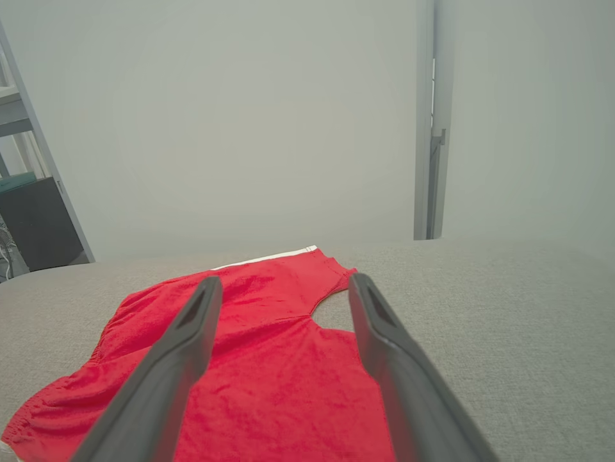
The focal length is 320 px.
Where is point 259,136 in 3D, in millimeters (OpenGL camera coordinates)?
(-115, 223, -764)

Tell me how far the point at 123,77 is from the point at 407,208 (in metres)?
0.746

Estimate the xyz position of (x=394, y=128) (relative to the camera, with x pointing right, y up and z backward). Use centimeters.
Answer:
(19.0, 22.6, -73.8)

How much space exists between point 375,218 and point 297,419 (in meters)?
0.638

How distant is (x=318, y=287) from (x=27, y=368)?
1.083 ft

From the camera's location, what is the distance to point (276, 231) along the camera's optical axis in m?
0.844

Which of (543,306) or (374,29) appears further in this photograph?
(374,29)

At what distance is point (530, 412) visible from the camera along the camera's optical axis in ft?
0.715

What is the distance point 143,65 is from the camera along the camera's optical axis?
0.727 m

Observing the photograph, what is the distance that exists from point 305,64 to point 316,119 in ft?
0.370

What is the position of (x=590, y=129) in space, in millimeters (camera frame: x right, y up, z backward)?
(588, 209, -703)

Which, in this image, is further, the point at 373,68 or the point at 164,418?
the point at 373,68

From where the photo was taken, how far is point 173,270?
49.1cm

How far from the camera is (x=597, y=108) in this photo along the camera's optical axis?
68.8cm

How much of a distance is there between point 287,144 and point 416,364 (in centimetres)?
73.5

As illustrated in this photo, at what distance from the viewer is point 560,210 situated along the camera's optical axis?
77.2cm

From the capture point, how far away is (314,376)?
252 millimetres

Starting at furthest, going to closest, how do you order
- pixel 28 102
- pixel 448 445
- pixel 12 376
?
pixel 28 102
pixel 12 376
pixel 448 445

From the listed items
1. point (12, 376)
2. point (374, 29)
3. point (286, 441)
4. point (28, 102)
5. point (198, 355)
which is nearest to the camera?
point (198, 355)

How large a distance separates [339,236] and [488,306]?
511mm

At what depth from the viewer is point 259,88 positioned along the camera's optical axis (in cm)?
73.0

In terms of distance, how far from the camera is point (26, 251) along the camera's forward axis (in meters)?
1.361
